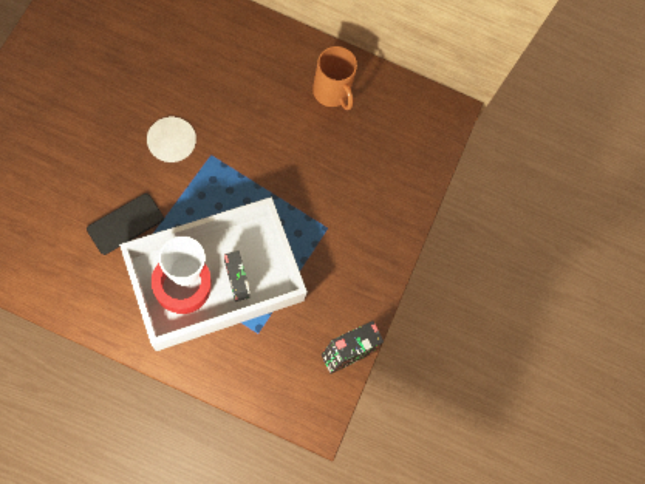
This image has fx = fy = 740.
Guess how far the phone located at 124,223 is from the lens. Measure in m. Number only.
1.45
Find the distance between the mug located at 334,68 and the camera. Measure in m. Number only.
1.58
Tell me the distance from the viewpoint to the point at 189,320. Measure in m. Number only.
1.41
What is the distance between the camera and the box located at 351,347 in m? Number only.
1.26
